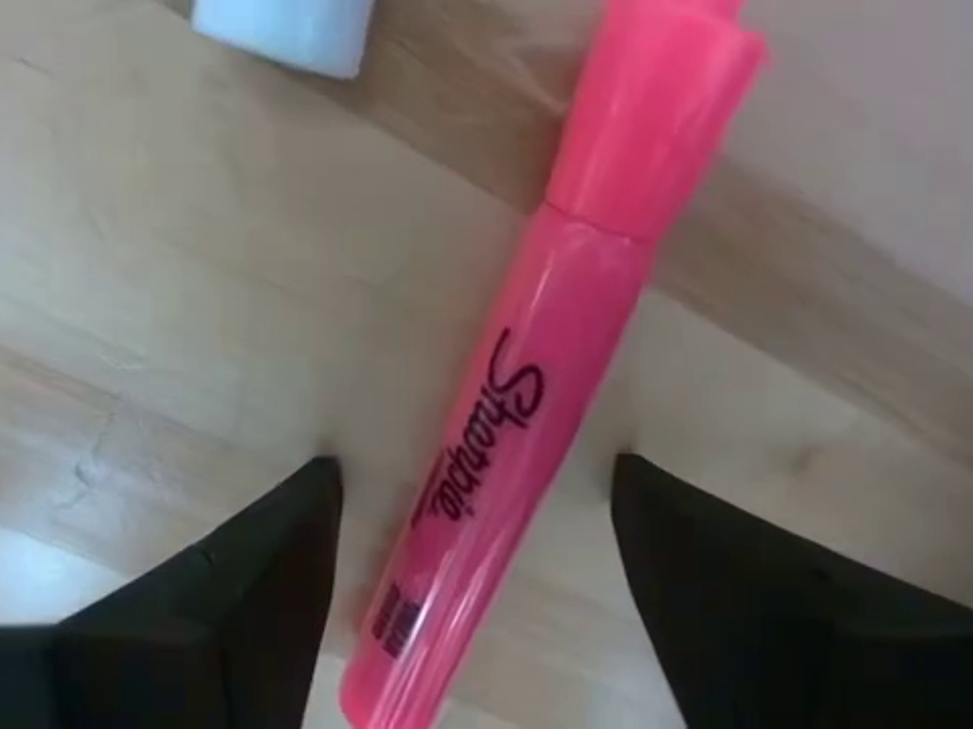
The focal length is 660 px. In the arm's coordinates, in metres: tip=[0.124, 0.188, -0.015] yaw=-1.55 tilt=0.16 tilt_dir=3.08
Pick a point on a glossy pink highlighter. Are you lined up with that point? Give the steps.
Glossy pink highlighter: pixel (542, 385)
Going straight down, the gripper lands at: (475, 481)
Error right in the image ≈ 0.007 m
Error up in the image ≈ 0.027 m
Image right, in the arm's axes = (cos(yaw), sin(yaw)) = (cos(-1.55), sin(-1.55)) = (0.021, -1.000)
Image up, in the arm's axes = (-sin(yaw), cos(yaw)) = (1.000, 0.021)
Move = error right × image right + error up × image up = 0.007 × (0.021, -1.000) + 0.027 × (1.000, 0.021) = (0.027, -0.006) m
Target = tip + move = (0.124, 0.188) + (0.027, -0.006) = (0.151, 0.182) m
Distance to move = √(0.027² + (-0.006)²) = 0.028 m
Lined up (within 0.02 m)? 0.028 ≥ 0.02, so no
